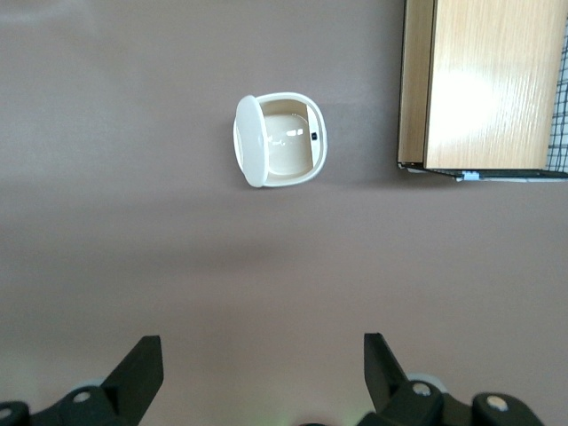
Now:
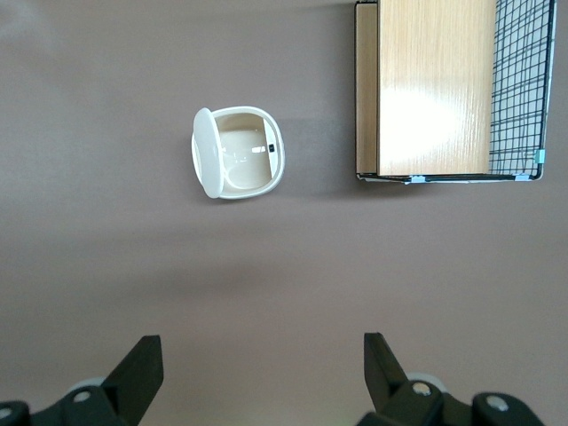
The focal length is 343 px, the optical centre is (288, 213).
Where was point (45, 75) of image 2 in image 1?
[90, 57]
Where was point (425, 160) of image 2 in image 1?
[476, 153]
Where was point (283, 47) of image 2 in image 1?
[327, 28]
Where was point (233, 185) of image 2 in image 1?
[272, 171]
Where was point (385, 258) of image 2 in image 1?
[422, 250]
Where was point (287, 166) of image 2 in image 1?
[328, 153]
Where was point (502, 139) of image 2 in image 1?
[565, 133]
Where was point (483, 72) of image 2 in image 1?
[549, 58]
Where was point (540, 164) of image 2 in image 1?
out of view
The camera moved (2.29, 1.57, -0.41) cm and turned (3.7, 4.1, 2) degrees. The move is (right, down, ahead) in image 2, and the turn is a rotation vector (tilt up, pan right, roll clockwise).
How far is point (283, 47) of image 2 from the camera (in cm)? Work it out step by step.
Match in image 1: (327, 28)
Lens distortion: small
Corrected for the turn = (327, 28) rotated by (-3.7, -4.1, -2) degrees = (296, 56)
Disparity in x = 296 - 283 = 13 px
Pixels from centre = 296 - 288 = 8 px
Depth = (focal length · move right - pixels from centre · move ahead) / disparity = (343 · 2.29 - 8 · (-0.41)) / 13 = (785.47 - (-3.28)) / 13 = 788.75 / 13 = 60.7 cm
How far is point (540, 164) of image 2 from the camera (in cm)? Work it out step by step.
Match in image 1: out of view, so can't triangulate
Estimated depth ≈ 38.0 cm
